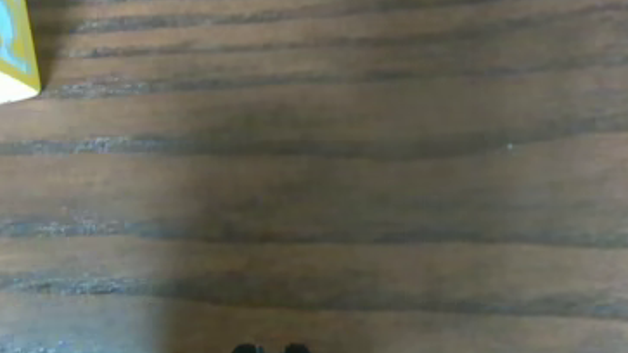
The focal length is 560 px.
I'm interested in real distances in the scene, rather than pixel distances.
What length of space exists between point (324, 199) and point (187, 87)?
0.037m

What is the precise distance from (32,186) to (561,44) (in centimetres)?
11.8

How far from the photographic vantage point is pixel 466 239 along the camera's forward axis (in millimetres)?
122

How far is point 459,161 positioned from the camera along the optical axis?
0.403 ft

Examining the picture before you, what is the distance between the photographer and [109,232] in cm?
11.4

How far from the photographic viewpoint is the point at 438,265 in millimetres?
121

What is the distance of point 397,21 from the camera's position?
0.405ft

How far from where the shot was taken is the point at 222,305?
0.116 metres

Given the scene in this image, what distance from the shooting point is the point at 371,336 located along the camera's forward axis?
119mm

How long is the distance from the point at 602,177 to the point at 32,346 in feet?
0.414

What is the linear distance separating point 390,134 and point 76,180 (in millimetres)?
67

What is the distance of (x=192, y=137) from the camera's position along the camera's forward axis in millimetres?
117

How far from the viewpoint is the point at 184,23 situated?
4.66 inches

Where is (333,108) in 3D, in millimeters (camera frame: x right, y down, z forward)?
(4, -15, 121)

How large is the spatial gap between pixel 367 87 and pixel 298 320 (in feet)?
0.169

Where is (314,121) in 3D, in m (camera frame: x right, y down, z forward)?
(0.000, -0.012, 0.120)

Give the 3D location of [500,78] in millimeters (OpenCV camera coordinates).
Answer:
(40, -21, 125)
